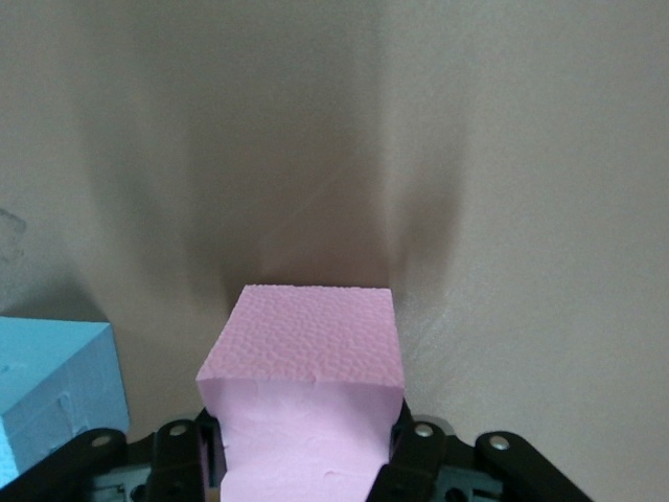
Compute the depth of the pink block near (304, 361) in camera coordinates. I need it in centimeters. Roughly is fine. Answer in a sentence. I'd estimate 12 centimetres.
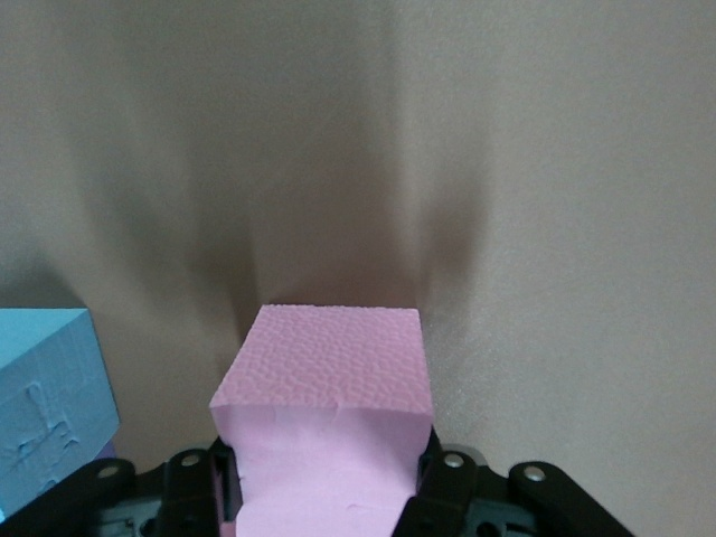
Compute the depth of point (49, 285) in camera coordinates. I need it in centimeters. Roughly is fine. Answer in a sentence. I'd estimate 17 centimetres.
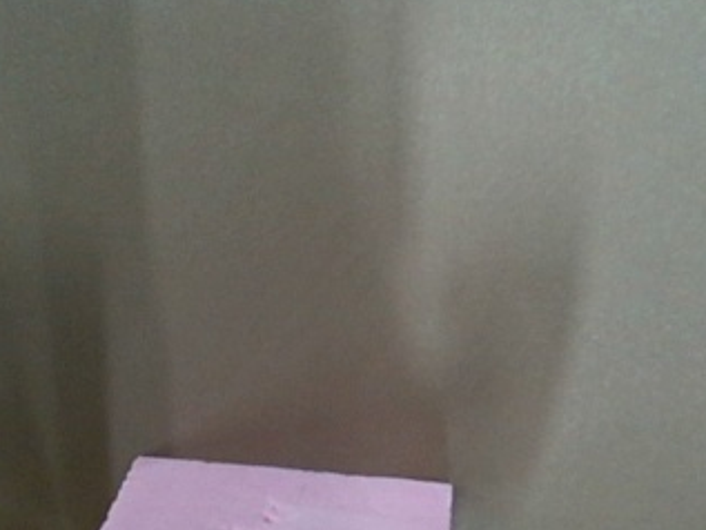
Compute the depth of point (439, 366) in camera coordinates. I need it in centimeters. Roughly is fine. Answer in a sentence. I'd estimate 16 centimetres.
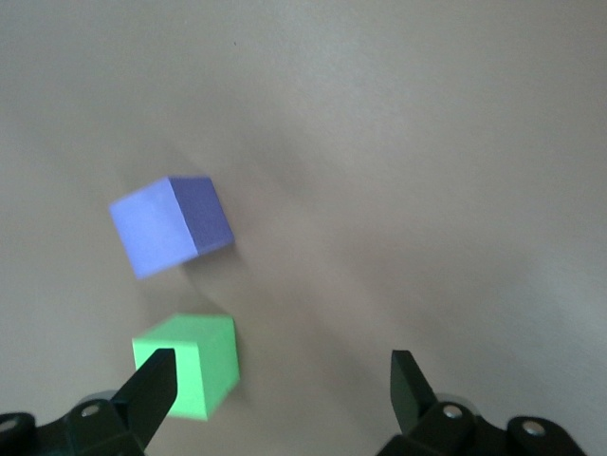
Compute the depth of the violet-blue block near (171, 227) in camera coordinates. I need it in centimeters. Roughly is fine. Answer in a sentence. I'd estimate 27 centimetres.
